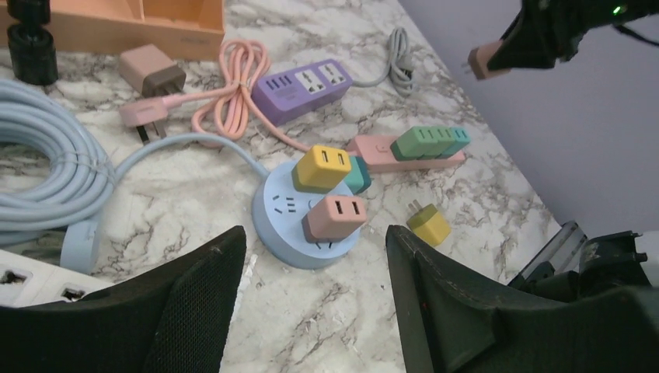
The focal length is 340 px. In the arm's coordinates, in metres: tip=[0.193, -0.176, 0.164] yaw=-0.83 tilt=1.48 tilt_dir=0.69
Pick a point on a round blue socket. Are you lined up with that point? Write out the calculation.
Round blue socket: pixel (273, 211)
Spot straight below the gripper: (218, 312)
Error right in the image ≈ 0.027 m
Error up in the image ≈ 0.085 m
Image right, in the arm's axes = (cos(yaw), sin(yaw)) = (cos(-0.83), sin(-0.83)) = (0.675, -0.738)
Image up, in the arm's axes = (-sin(yaw), cos(yaw)) = (0.738, 0.675)
Move = error right · image right + error up · image up = 0.027 · (0.675, -0.738) + 0.085 · (0.738, 0.675) = (0.081, 0.037) m
Target = tip + move = (0.193, -0.176) + (0.081, 0.037) = (0.274, -0.139) m
Distance to move = √(0.081² + 0.037²) = 0.089 m
Lined up (within 0.02 m)? 0.089 ≥ 0.02, so no
